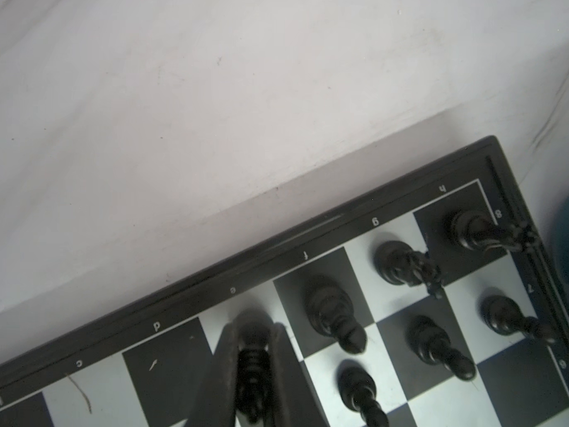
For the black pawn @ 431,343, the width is 0.5 inches.
